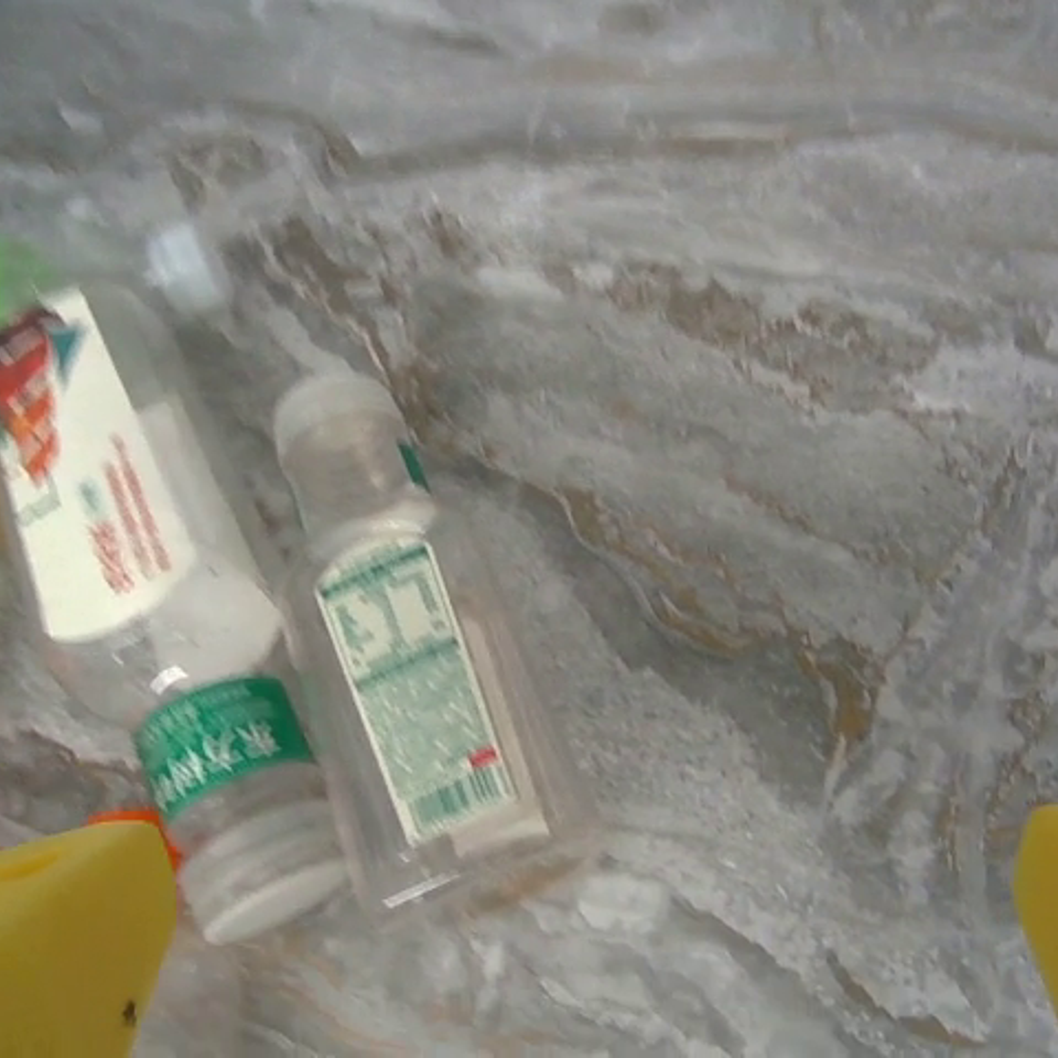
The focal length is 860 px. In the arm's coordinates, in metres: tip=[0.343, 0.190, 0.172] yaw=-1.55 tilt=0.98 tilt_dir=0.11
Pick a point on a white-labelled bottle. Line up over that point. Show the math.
White-labelled bottle: at (457, 794)
Spot straight below the gripper: (675, 956)
Gap right in the picture: about -0.043 m
Gap up in the picture: about 0.030 m
Picture right, in the arm's axes = (cos(yaw), sin(yaw)) = (cos(-1.55), sin(-1.55)) = (0.021, -1.000)
Picture up, in the arm's axes = (-sin(yaw), cos(yaw)) = (1.000, 0.021)
Move = gap right * picture right + gap up * picture up = -0.043 * (0.021, -1.000) + 0.030 * (1.000, 0.021) = (0.029, 0.044) m
Target = tip + move = (0.343, 0.190) + (0.029, 0.044) = (0.372, 0.234) m
Length of the move = sqrt(0.029^2 + 0.044^2) = 0.053 m
Lined up already (within 0.02 m)? 0.053 >= 0.02, so no
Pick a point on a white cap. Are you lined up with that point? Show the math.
White cap: at (329, 395)
Spot straight below the gripper: (675, 956)
Gap right in the picture: about -0.092 m
Gap up in the picture: about 0.155 m
Picture right, in the arm's axes = (cos(yaw), sin(yaw)) = (cos(-1.55), sin(-1.55)) = (0.021, -1.000)
Picture up, in the arm's axes = (-sin(yaw), cos(yaw)) = (1.000, 0.021)
Move = gap right * picture right + gap up * picture up = -0.092 * (0.021, -1.000) + 0.155 * (1.000, 0.021) = (0.153, 0.095) m
Target = tip + move = (0.343, 0.190) + (0.153, 0.095) = (0.496, 0.285) m
Length of the move = sqrt(0.153^2 + 0.095^2) = 0.180 m
Lined up (within 0.02 m)? 0.180 >= 0.02, so no
